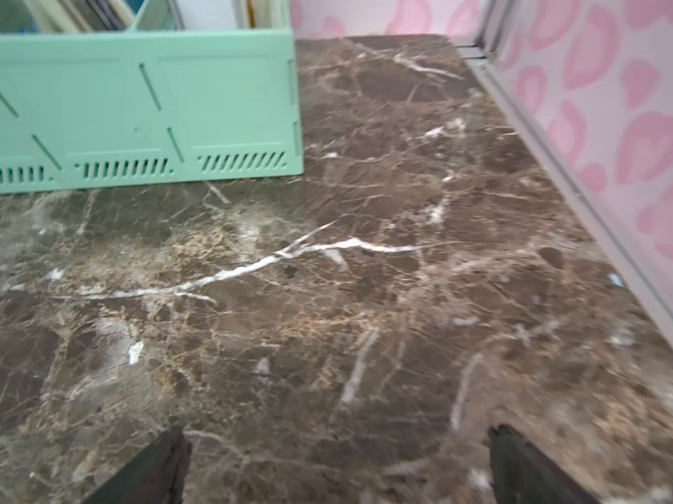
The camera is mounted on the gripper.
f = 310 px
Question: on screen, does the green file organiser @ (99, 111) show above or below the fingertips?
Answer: above

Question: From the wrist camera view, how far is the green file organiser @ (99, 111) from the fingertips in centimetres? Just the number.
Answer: 22

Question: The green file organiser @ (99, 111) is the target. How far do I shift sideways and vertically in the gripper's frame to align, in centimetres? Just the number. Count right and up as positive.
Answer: -14, 8

